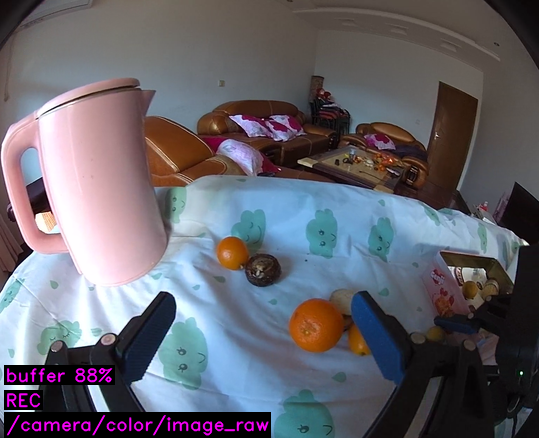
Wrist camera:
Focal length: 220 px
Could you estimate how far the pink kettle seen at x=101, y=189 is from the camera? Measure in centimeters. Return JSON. {"value_cm": 15.2}
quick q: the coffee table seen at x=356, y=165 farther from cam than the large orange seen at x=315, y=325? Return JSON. {"value": true}
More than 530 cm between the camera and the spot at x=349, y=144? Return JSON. {"value": false}
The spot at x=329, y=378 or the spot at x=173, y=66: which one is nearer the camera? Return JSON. {"value": "spot at x=329, y=378"}
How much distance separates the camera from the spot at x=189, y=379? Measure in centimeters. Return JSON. {"value_cm": 12.5}
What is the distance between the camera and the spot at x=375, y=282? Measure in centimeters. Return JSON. {"value_cm": 23.1}
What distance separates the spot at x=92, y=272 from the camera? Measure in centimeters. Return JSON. {"value_cm": 17.9}
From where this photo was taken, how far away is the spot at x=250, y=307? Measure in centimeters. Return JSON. {"value_cm": 19.6}
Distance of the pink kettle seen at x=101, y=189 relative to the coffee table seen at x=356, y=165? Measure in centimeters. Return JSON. {"value_cm": 191.5}
